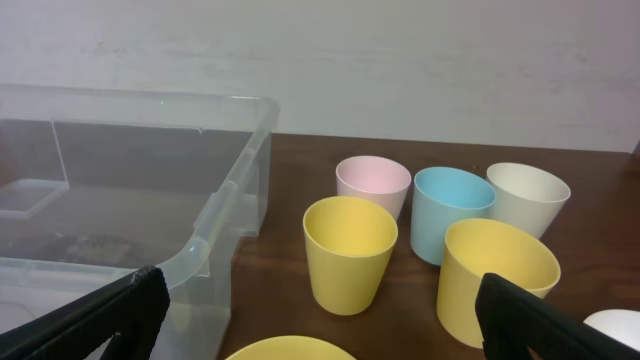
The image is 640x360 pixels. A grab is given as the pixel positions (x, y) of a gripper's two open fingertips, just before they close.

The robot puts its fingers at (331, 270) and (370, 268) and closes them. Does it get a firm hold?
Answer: No

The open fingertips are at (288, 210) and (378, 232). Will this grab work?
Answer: No

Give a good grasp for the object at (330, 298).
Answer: [[295, 243], [401, 256]]

